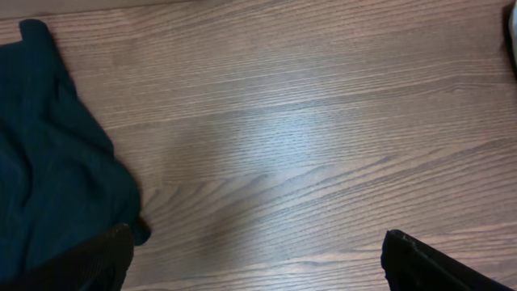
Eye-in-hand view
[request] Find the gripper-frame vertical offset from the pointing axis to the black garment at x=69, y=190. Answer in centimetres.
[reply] down: 11.4 centimetres
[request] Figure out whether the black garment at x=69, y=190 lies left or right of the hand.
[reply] left
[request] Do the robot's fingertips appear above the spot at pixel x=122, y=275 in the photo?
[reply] yes
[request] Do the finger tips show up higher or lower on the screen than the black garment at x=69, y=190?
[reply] lower
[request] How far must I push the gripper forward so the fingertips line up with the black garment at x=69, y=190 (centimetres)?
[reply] 18.7 centimetres
